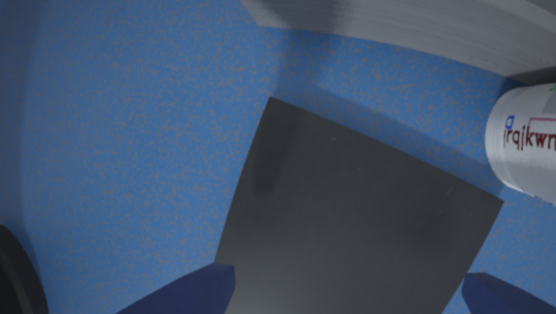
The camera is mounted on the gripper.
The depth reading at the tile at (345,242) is 110 mm.
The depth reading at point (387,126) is 109 mm.
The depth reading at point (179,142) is 124 mm.
